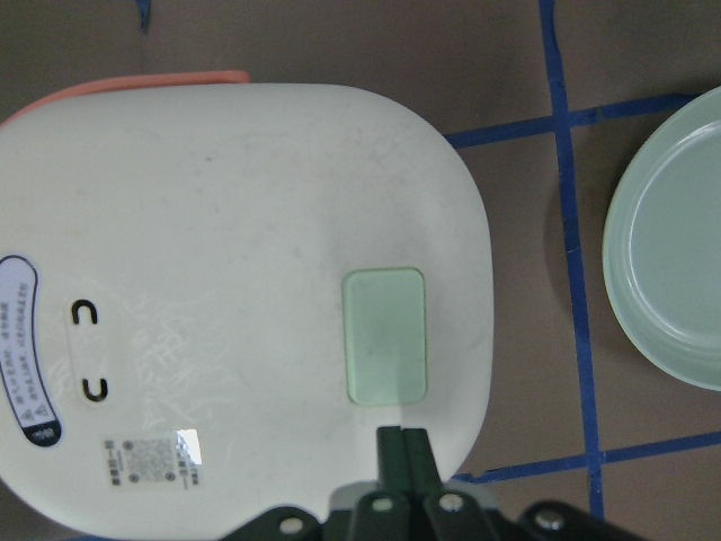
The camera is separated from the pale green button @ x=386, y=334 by seventeen centimetres.
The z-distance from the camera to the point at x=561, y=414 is thirty-seven centimetres.
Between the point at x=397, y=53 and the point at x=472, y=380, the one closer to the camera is the point at x=472, y=380.
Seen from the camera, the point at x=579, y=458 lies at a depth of thirty-eight centimetres.
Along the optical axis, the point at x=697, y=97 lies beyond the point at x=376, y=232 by fifteen centimetres.
